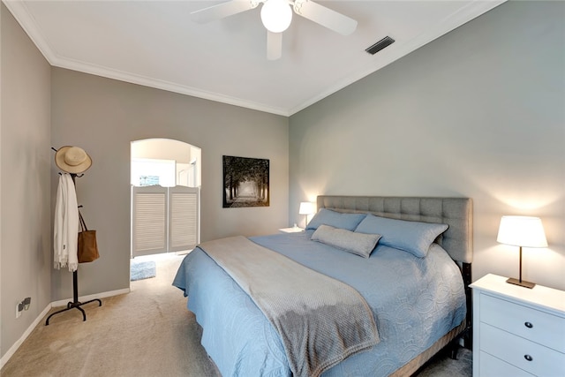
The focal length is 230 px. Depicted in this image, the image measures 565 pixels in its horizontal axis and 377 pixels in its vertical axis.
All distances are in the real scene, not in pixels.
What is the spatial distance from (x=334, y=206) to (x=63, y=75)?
3773 millimetres

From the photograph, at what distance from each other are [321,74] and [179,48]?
1.75m

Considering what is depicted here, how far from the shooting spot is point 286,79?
10.5ft

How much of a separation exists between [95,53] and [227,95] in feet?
5.47

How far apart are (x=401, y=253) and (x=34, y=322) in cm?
354

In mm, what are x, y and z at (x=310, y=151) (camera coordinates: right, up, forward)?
(481, 642, 3982)

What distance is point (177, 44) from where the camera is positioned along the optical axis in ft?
7.93

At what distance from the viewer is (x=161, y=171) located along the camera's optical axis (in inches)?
258

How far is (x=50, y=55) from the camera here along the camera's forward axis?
8.37 ft

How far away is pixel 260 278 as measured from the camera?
152 cm

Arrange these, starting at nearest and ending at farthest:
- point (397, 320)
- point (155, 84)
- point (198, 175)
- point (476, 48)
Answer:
point (397, 320), point (476, 48), point (155, 84), point (198, 175)

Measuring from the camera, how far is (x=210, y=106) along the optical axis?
12.2 ft

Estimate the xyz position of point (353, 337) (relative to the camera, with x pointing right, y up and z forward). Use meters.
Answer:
(0.37, -0.78, 1.20)

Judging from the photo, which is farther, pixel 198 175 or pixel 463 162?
pixel 198 175

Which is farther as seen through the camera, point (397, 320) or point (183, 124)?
point (183, 124)

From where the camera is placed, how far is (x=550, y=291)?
1.51 m

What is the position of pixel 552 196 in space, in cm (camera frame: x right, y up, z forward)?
(191, -6, 163)

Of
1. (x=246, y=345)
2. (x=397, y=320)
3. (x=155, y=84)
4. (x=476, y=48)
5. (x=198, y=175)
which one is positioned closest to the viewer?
(x=246, y=345)

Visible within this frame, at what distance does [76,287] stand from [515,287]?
399cm

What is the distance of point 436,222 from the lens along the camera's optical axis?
2191 millimetres

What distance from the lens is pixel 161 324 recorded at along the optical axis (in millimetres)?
2305

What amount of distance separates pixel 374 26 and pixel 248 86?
184cm

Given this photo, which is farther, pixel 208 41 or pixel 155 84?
pixel 155 84
